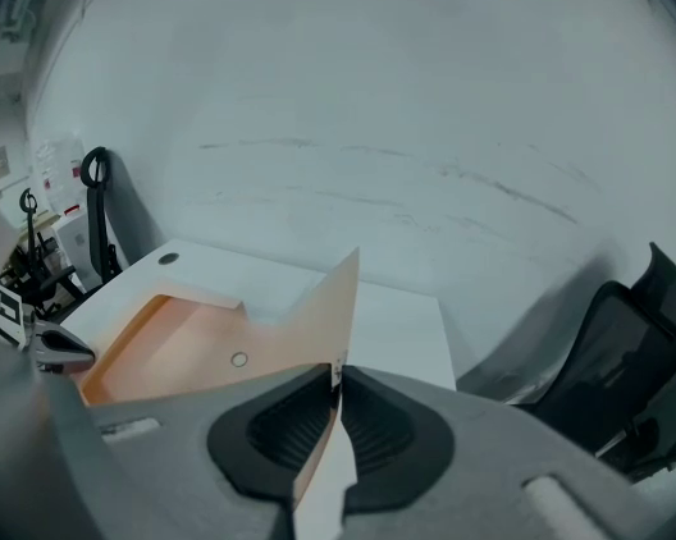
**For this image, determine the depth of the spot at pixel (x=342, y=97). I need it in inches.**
11.8

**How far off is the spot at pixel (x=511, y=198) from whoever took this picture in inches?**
12.6

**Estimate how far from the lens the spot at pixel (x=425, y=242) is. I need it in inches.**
16.7

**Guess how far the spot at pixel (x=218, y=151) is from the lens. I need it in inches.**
15.8

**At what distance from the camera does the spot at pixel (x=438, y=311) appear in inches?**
17.3

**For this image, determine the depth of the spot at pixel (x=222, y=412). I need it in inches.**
2.1

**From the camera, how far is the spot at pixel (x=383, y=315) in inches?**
16.4

